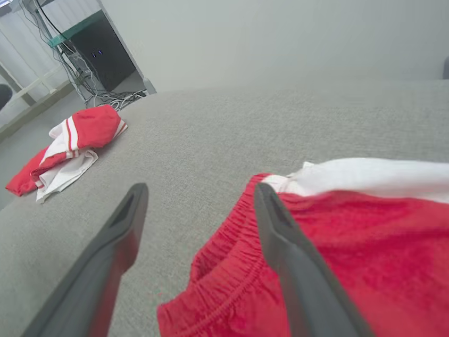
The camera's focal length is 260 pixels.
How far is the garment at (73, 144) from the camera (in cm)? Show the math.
Actual size ≈ 19.8 cm
Edge pixels: (25, 192), (111, 107)
Size in the image = √((111 - 25)² + (192 - 107)²) = 121 px
Distance = focal length × actual size / size in the image = 260 × 19.8 / 121 = 42.5 cm
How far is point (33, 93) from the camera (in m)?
2.855
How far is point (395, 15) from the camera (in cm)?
45.7
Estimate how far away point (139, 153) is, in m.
0.345
